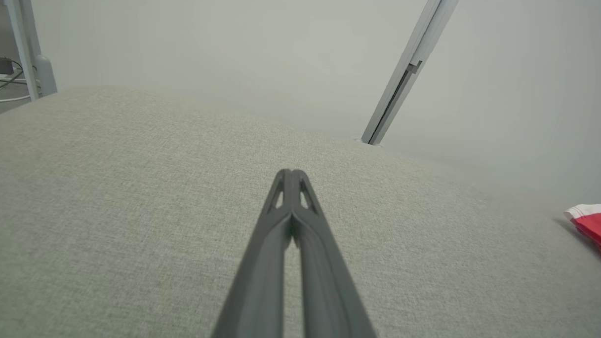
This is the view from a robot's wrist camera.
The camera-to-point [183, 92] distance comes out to 0.697 m.
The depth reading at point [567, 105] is 0.669 m.
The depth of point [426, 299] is 0.205 m.
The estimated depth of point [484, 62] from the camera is 0.622 m.
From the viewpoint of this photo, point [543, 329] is 0.211 m away.
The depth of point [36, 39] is 0.624 m.
